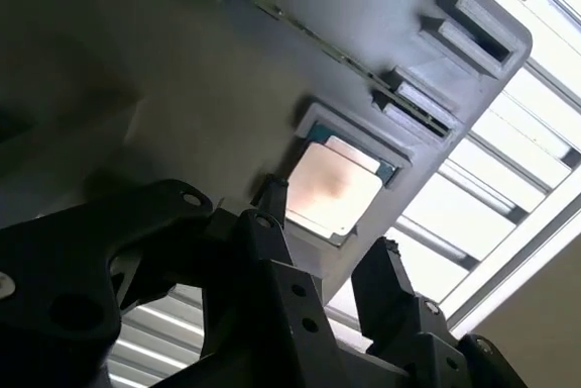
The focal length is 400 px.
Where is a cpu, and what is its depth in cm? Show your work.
Pixel: (334, 187)
Endpoints: (306, 228), (355, 148)
Size in the image = sqrt((355 - 306)**2 + (228 - 148)**2) = 94 px
Actual size ~ 4.9 cm
Distance from the camera = focal length * actual size / size in the image = 400 * 4.9 / 94 = 20.9 cm
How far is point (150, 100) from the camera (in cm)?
18.8
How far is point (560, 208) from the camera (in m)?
0.228
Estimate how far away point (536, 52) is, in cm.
18.5
